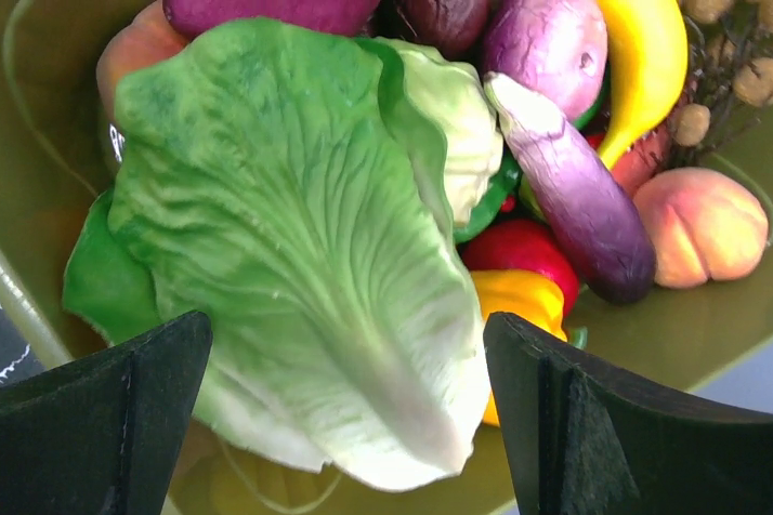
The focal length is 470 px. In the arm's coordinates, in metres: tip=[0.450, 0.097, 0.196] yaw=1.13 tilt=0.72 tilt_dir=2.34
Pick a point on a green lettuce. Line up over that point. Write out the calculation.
Green lettuce: pixel (303, 239)
Going straight down, the gripper lands at: (345, 318)
Gap right in the picture: about -0.013 m
Gap up in the picture: about 0.026 m
Picture right, in the arm's axes = (cos(yaw), sin(yaw)) = (cos(1.13), sin(1.13)) = (0.427, 0.904)
Picture up, in the arm's axes = (-sin(yaw), cos(yaw)) = (-0.904, 0.427)
Move = gap right * picture right + gap up * picture up = -0.013 * (0.427, 0.904) + 0.026 * (-0.904, 0.427) = (-0.029, -0.001) m
Goal = tip + move = (0.450, 0.097) + (-0.029, -0.001) = (0.421, 0.096) m
Length of the move = sqrt((-0.029)^2 + (-0.001)^2) = 0.029 m
Lined up before moving (within 0.02 m)? 0.029 >= 0.02, so no
